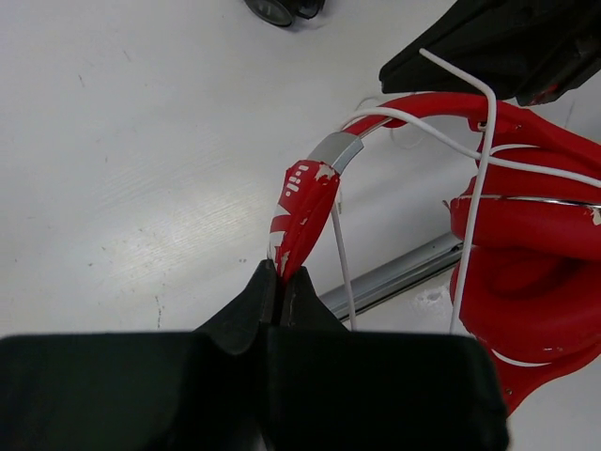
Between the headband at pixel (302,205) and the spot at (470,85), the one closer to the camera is the headband at pixel (302,205).
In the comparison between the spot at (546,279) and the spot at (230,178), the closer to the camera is the spot at (546,279).
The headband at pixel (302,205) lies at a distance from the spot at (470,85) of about 155 millimeters.
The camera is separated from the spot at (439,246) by 484 millimeters.
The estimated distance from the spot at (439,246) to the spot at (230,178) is 285 millimeters.
